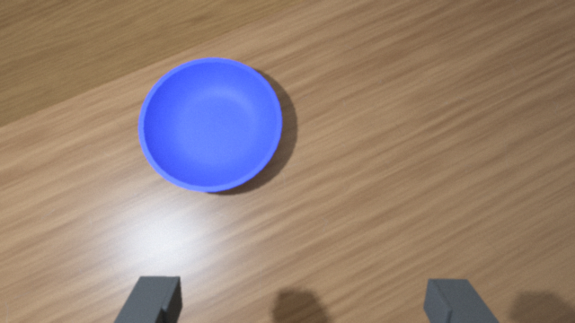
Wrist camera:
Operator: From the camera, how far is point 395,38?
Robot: The estimated depth of point 395,38 from the camera is 0.265 m.
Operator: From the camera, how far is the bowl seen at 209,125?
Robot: The estimated depth of the bowl seen at 209,125 from the camera is 0.242 m.
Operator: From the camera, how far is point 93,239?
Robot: The estimated depth of point 93,239 from the camera is 0.227 m.
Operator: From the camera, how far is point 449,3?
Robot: The estimated depth of point 449,3 from the camera is 0.273 m.
